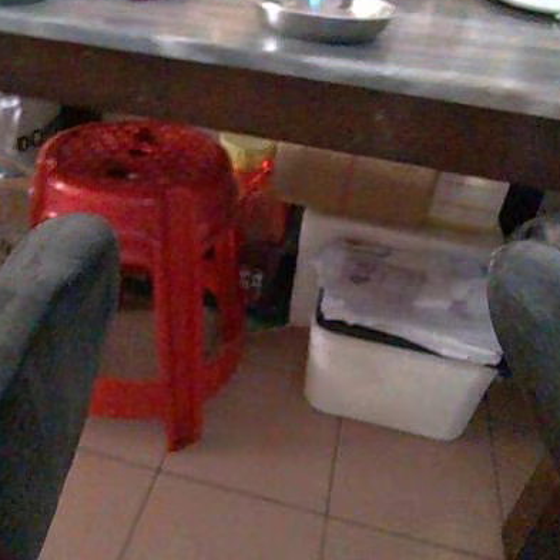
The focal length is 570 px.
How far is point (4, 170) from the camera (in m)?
1.046
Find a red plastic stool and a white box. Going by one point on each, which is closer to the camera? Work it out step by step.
Red plastic stool: pixel (158, 178), depth ≈ 83.2 cm
White box: pixel (406, 389), depth ≈ 99.8 cm
Depths: 83.2 < 99.8
Closer: red plastic stool
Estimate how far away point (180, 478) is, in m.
0.946
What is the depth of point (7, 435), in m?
0.061
